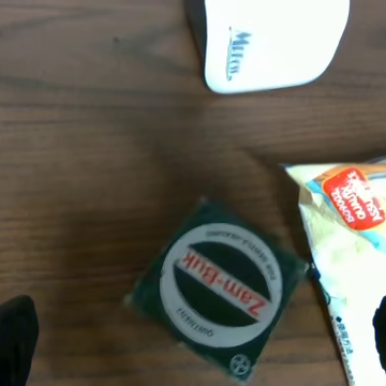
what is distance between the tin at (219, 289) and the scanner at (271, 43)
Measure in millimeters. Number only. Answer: 144
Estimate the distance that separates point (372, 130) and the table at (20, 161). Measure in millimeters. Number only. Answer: 229
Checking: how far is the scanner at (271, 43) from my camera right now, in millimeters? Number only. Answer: 203
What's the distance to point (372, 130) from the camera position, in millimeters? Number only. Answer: 238
